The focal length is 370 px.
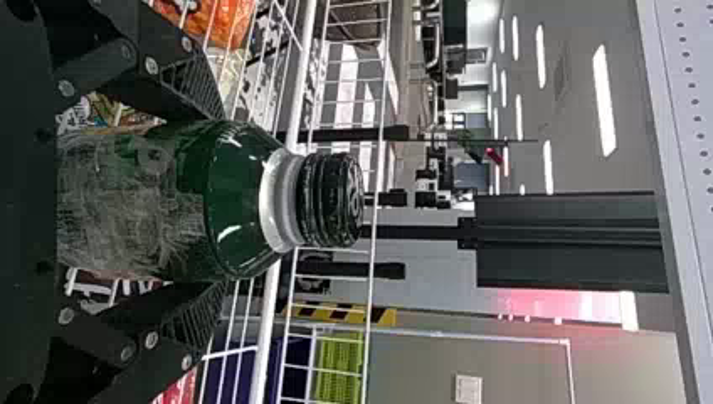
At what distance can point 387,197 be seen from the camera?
158.8 cm

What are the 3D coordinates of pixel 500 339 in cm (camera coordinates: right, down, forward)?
(61.5, 61.7, 161.6)

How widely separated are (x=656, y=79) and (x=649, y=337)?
1857 millimetres

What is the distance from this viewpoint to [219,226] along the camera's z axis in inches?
5.07

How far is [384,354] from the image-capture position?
1.88 metres

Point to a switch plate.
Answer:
(470,388)

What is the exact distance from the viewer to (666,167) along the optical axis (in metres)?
0.30

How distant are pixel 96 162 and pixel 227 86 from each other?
0.32 m

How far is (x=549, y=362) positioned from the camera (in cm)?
169.2

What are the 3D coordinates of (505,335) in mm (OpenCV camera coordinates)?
(703, 664, 1783)

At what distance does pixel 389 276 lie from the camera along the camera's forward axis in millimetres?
1522

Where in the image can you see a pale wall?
[537, 379]

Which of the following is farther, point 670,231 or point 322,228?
point 670,231

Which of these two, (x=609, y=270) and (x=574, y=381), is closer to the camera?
(x=609, y=270)

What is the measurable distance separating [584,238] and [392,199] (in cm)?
72.7

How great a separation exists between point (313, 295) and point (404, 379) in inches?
25.69

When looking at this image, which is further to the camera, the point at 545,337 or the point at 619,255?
the point at 545,337

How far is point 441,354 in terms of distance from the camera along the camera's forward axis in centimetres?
181.3

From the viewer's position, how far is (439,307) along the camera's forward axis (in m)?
1.89
